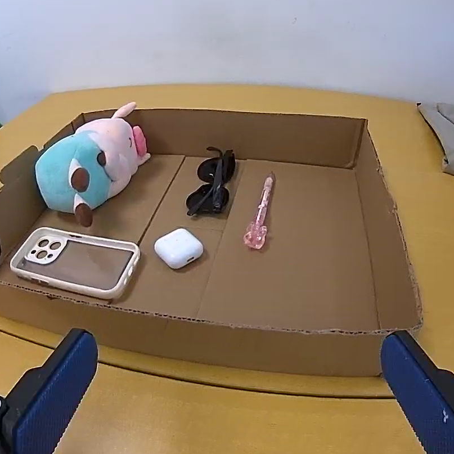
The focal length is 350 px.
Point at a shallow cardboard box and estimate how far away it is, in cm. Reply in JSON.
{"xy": [277, 349], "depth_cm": 23.4}
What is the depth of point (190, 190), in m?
0.46
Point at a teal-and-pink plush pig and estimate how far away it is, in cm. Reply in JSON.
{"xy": [86, 175], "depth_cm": 36.2}
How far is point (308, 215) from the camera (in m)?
0.42
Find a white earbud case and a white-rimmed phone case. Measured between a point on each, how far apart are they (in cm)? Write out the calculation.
White earbud case: at (178, 250), depth ≈ 35.5 cm
White-rimmed phone case: at (74, 262), depth ≈ 35.7 cm
Difference in the image plane ≈ 12.3 cm
Depth difference = 35.7 - 35.5 = 0.2 cm
Straight-line distance = √(difference in the image plane² + depth difference²) = √(12.3² + 0.2²) = 12.3 cm
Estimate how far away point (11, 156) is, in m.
0.61
